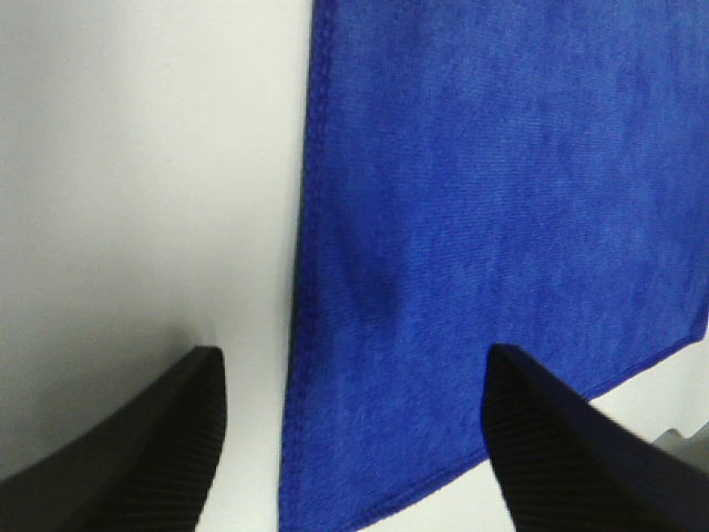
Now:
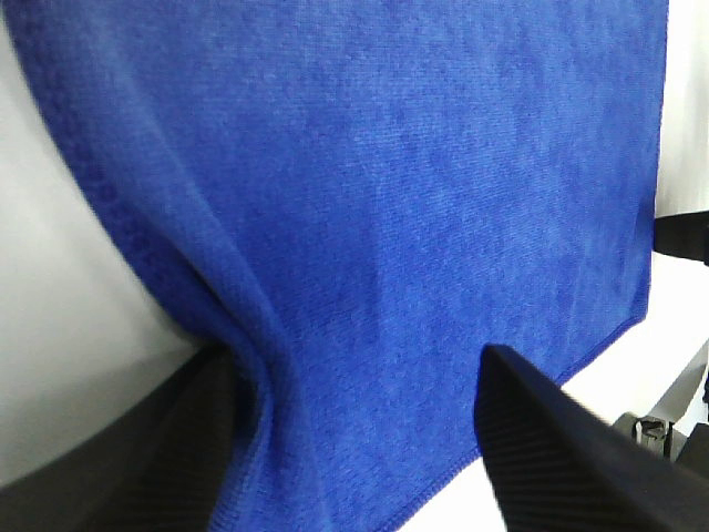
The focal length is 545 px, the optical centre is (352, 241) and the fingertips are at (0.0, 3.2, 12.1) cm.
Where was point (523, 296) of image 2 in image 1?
[607, 288]
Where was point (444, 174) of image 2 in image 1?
[566, 164]
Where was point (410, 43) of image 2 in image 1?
[559, 51]
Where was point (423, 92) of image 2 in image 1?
[561, 93]
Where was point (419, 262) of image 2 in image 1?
[537, 234]
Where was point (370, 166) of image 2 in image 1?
[516, 145]
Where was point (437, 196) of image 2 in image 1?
[558, 182]
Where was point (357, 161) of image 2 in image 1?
[508, 139]
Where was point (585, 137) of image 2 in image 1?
[674, 159]
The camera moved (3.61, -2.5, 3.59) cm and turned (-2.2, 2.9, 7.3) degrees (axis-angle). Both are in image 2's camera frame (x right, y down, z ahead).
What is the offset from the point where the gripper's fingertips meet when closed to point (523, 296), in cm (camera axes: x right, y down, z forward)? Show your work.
In image 1: (607, 288)
Lens distortion: small
With the camera's turn undone = (607, 288) rotated by (2.2, -2.9, -7.3) degrees = (576, 236)
Shift in y = 236 − 296 = -60 px
Pixels from centre = 236 − 241 = -5 px
Depth = (focal length × move down − pixels from centre × move ahead) / shift = (545 × (-2.5) − (-5) × 3.59) / (-60) = (-1362.5 − (-17.95)) / (-60) = -1344.55 / (-60) = 22.4 cm
Right of the camera = (x − centre x) × depth / focal length = (523 − 352) × 22.4 / 545 = 7.0 cm
Down from the camera = (y − centre y) × depth / focal length = (296 − 241) × 22.4 / 545 = 2.3 cm
Offset = (right, down, depth) − fingertips = (7.0, 2.3, 22.4) − (0.0, 3.2, 12.1) = (7.0, -0.9, 10.3) cm
Is that point where the fingertips would close? no
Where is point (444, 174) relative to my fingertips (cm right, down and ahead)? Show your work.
In image 1: (566, 164)
Lens distortion: small
With the camera's turn undone = (566, 164) rotated by (2.2, -2.9, -7.3) degrees = (524, 120)
Shift in x = 524 − 444 = 80 px
Pixels from centre = 524 − 352 = 172 px
Depth = (focal length × move right − pixels from centre × move ahead) / shift = (545 × 3.61 − 172 × 3.59) / 80 = (1967.45 − 617.48) / 80 = 1349.97 / 80 = 16.9 cm
Right of the camera = (x − centre x) × depth / focal length = (444 − 352) × 16.9 / 545 = 2.9 cm
Down from the camera = (y − centre y) × depth / focal length = (174 − 241) × 16.9 / 545 = -2.1 cm
Offset = (right, down, depth) − fingertips = (2.9, -2.1, 16.9) − (0.0, 3.2, 12.1) = (2.9, -5.3, 4.8) cm
Is that point where the fingertips would close? no
